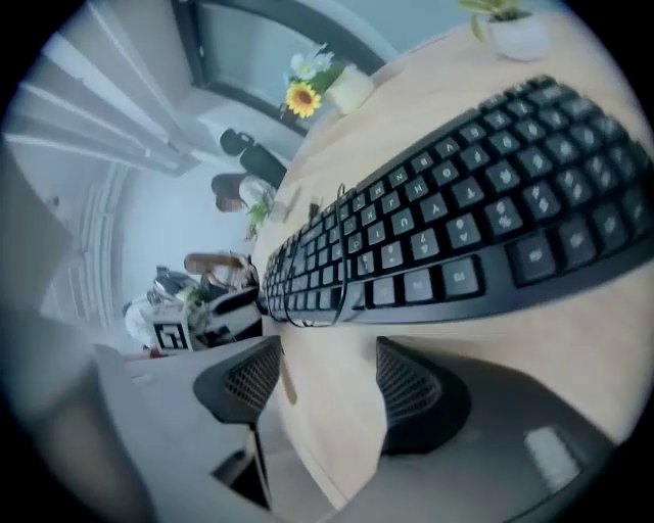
From where this photo was taken, how far away is the spot at column 207, row 191, in cm?
165.6
From where this photo was taken, how far away is the spot at column 374, row 160, in cm?
16.6
From where this photo was taken, how far away is the spot at column 318, row 327, in cm?
16.3
From where this photo was taken, how far away is the spot at column 332, row 124, in cm?
36.7
